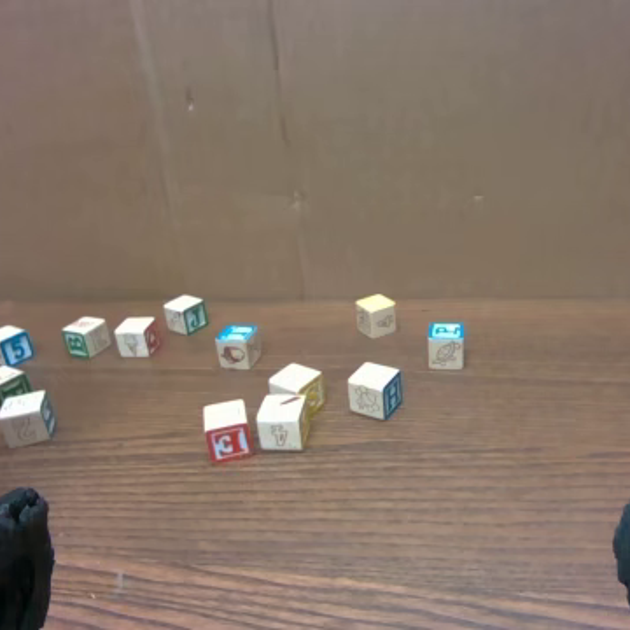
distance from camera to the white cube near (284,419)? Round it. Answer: 0.40 m
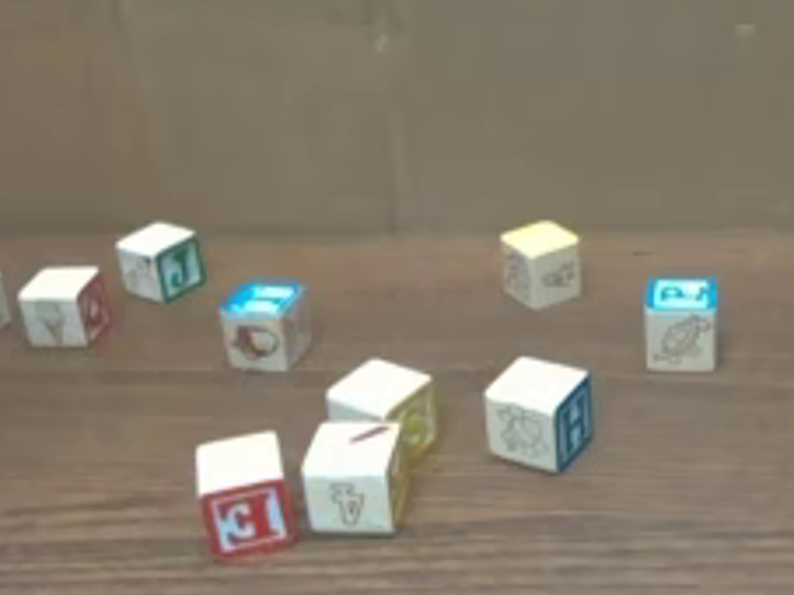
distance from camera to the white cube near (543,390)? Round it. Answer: 0.43 m
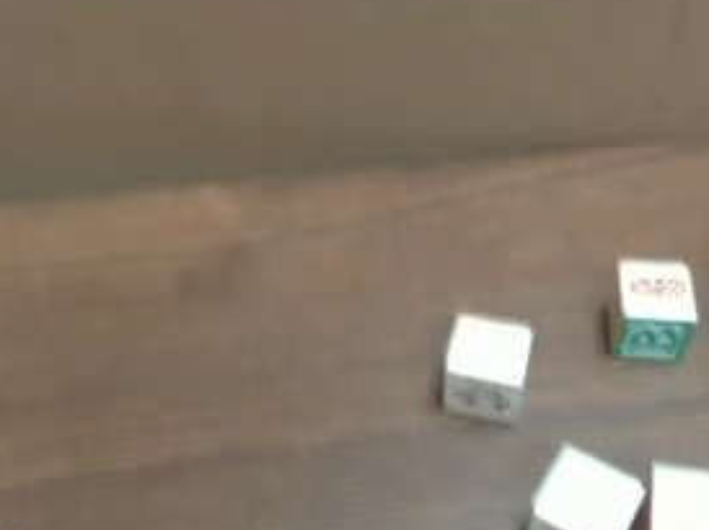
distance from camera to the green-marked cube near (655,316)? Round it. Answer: 0.34 m
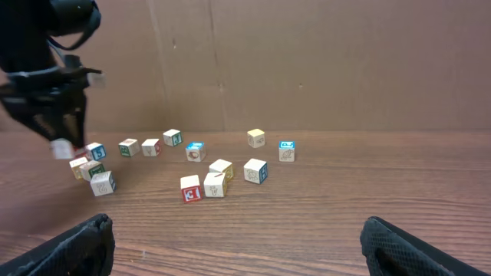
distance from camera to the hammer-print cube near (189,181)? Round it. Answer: 0.40 m
